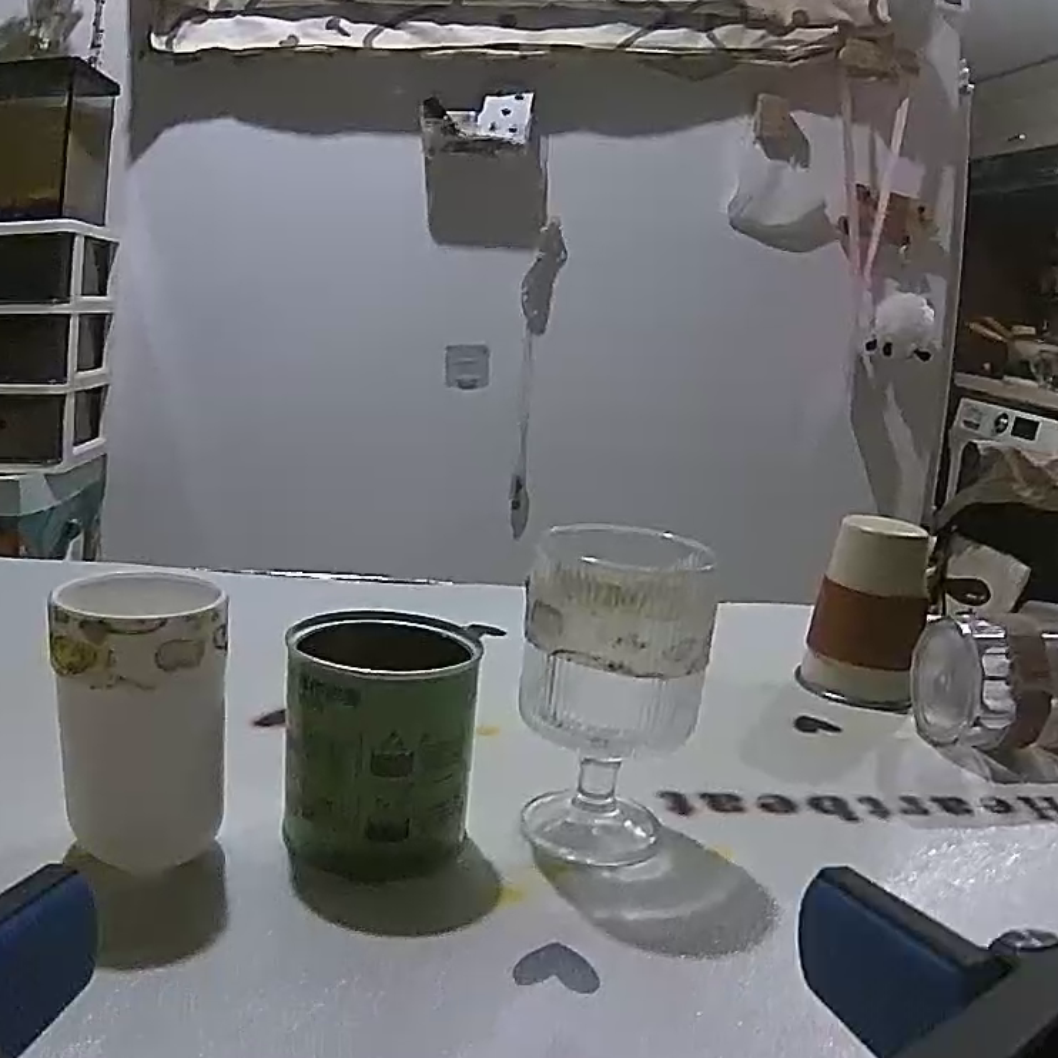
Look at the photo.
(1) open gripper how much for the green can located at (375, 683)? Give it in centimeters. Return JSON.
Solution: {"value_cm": 6.8}
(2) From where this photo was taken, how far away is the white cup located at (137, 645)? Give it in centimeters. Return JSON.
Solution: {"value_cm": 34.1}
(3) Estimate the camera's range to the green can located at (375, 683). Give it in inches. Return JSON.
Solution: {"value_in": 14.5}
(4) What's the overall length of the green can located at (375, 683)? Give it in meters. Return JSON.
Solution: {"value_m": 0.107}
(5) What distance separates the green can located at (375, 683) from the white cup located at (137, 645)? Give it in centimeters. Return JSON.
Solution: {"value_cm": 8.3}
